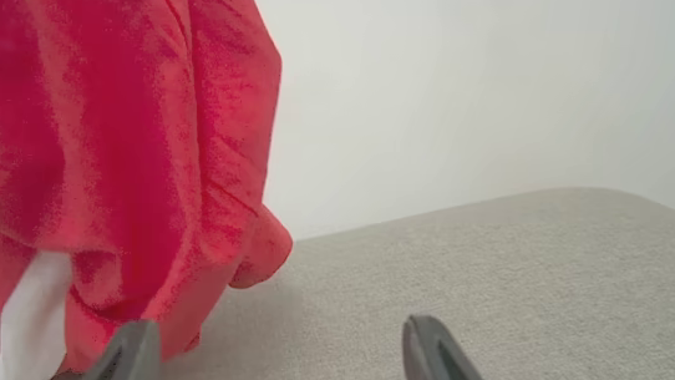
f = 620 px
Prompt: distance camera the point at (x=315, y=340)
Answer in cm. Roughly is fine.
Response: 31 centimeters, roughly.

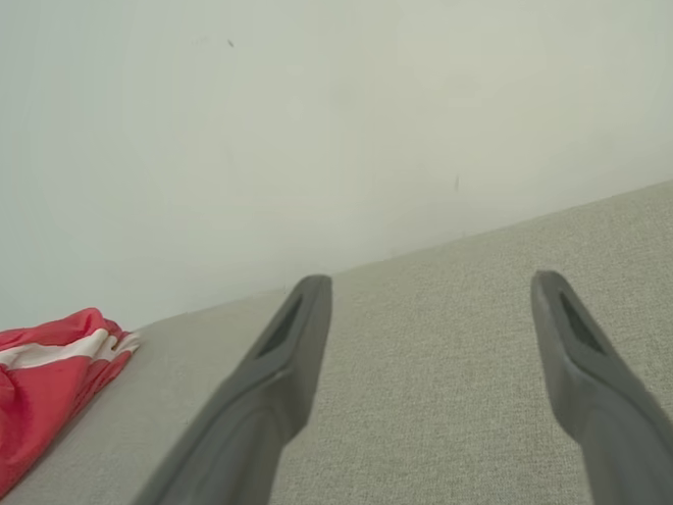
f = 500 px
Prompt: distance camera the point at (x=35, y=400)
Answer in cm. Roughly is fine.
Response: 47 centimeters, roughly.

